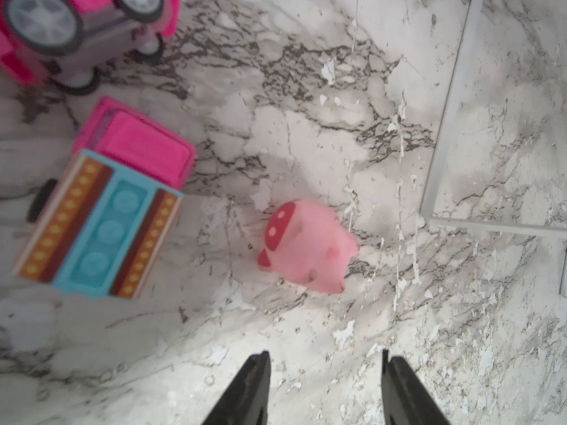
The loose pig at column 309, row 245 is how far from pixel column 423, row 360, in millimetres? roughly 143 mm
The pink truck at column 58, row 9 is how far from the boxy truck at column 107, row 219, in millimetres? roughly 46 mm
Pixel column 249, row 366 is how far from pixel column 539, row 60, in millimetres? roughly 351 mm
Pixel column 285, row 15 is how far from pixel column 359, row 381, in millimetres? roughly 180 mm
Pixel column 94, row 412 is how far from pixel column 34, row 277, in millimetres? roughly 62 mm
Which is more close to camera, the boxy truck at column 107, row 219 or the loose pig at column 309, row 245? the boxy truck
